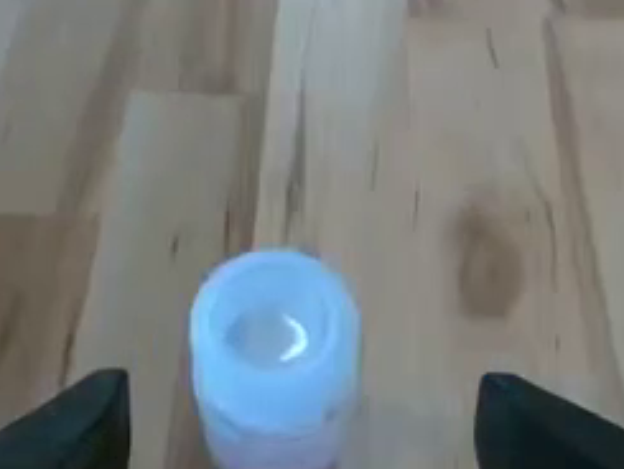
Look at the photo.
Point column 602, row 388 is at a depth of 213 mm.
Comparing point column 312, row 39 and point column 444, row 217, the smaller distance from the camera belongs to point column 444, row 217.
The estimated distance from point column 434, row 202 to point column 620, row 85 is 78 mm.
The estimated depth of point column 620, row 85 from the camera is 270 mm.
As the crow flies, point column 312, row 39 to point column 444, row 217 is 80 mm.
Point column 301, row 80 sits 266 mm from the camera.
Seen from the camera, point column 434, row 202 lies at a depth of 242 mm.
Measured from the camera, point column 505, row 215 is 241 mm away.
